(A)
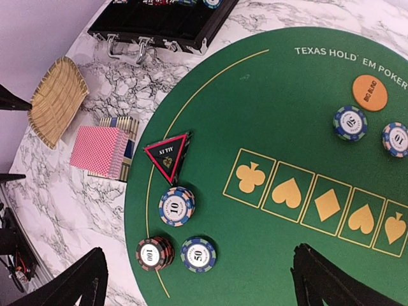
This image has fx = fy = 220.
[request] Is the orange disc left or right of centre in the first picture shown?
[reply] right
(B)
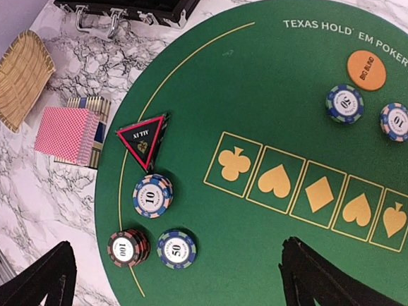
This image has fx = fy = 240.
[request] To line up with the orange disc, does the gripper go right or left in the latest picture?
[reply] right
